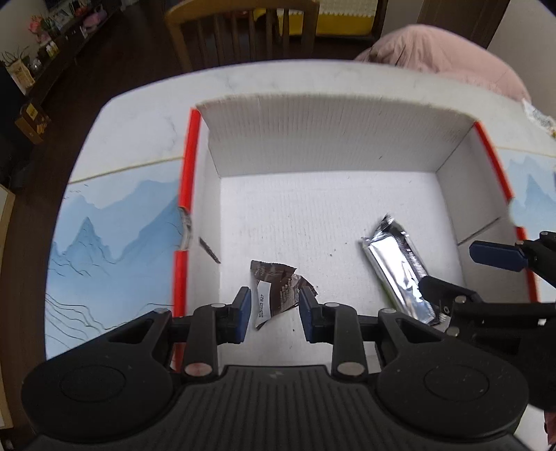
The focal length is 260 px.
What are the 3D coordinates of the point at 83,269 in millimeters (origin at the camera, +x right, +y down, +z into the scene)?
(-233, 46, 253)

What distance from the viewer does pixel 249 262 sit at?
10.06 inches

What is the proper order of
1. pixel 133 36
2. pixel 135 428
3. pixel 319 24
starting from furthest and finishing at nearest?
pixel 133 36 → pixel 319 24 → pixel 135 428

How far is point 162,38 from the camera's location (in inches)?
70.04

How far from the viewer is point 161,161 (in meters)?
0.304

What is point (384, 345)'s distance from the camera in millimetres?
79

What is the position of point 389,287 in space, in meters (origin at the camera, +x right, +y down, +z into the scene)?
(0.111, 0.054, 0.230)

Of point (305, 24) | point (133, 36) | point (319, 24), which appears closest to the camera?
point (305, 24)

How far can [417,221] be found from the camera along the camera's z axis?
27.1cm

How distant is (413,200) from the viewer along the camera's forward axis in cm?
28.0

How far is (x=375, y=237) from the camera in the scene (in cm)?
24.6

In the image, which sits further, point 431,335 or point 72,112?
point 72,112

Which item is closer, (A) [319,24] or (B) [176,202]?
(B) [176,202]

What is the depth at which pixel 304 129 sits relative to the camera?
0.746 ft

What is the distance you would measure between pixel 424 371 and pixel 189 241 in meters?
0.146

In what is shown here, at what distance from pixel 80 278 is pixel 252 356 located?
0.225 metres

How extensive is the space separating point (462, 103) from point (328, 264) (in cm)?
43.0

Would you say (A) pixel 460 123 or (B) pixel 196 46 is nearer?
(A) pixel 460 123

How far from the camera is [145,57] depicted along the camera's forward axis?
5.418 feet

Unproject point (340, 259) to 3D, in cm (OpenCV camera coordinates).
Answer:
(6.7, 2.8, 25.7)

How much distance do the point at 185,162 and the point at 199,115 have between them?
0.051 meters

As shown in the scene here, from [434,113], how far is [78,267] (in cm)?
43.4

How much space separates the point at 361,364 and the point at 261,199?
232 mm
